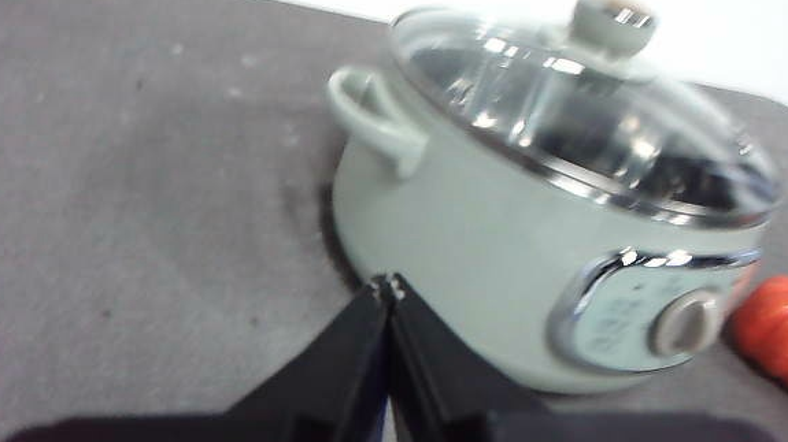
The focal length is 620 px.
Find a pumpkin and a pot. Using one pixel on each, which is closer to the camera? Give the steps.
Pumpkin: at (777, 329), depth ≈ 41.9 cm
Pot: at (514, 252), depth ≈ 29.3 cm
Comparison: 29.3 < 41.9
Closer to the camera: pot
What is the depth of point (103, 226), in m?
0.363
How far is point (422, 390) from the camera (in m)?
0.085
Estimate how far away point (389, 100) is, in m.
0.328
